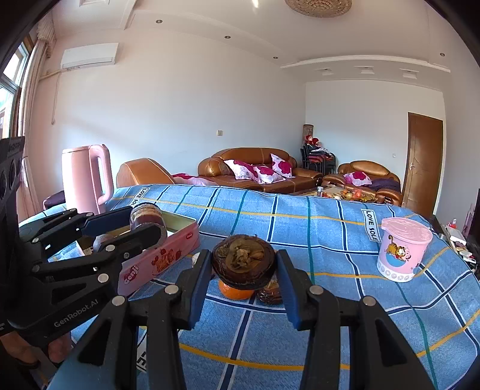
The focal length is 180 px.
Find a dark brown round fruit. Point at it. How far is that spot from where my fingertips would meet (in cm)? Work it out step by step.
Where the fingertips would meet: pixel (243, 257), depth ≈ 12.9 cm
Dark brown round fruit: pixel (244, 262), depth ≈ 10.5 cm
Ahead = object depth − fingertip depth = 10.5 − 12.9 = -2.4 cm
Right of the fingertips ≈ 0.0 cm
Down from the fingertips ≈ -0.4 cm
Straight-line distance = √(ahead² + right² + down²) = √((-2.4)² + 0.0² + (-0.4)²) = 2.4 cm
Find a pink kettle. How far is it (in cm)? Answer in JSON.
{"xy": [85, 195], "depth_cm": 37.7}
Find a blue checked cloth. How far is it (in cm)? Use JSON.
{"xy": [242, 344], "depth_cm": 14.7}
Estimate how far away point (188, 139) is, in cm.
245.6
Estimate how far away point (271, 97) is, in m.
3.230
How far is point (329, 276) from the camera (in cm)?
24.2
